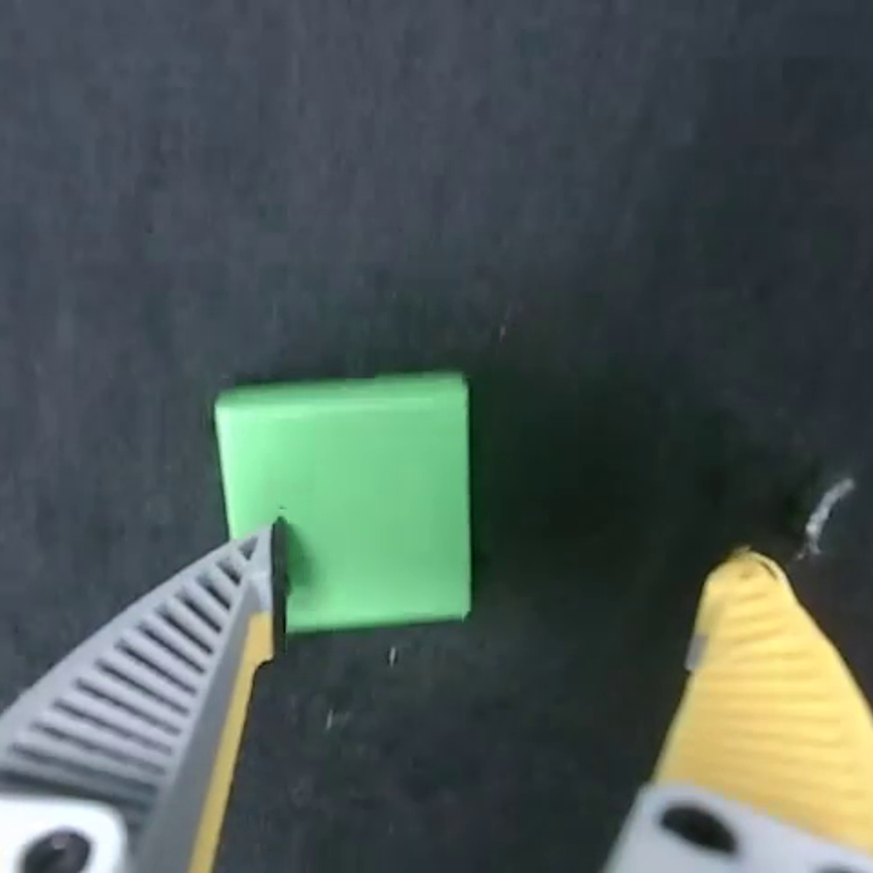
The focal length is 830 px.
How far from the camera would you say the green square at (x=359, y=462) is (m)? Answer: 0.109
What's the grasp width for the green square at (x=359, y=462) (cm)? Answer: 3.3
